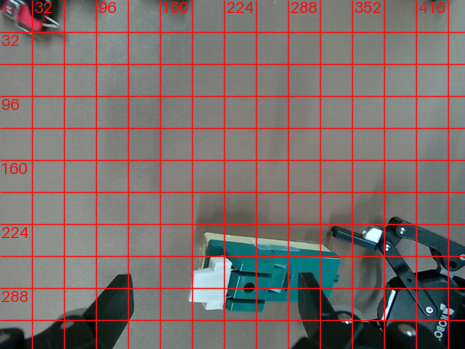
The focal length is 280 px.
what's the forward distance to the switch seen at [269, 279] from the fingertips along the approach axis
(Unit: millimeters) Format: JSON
{"value_mm": 45}
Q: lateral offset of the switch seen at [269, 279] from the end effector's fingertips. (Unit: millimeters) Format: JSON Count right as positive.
{"right_mm": 38}
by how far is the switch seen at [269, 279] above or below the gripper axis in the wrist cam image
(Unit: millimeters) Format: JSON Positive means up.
{"up_mm": -24}
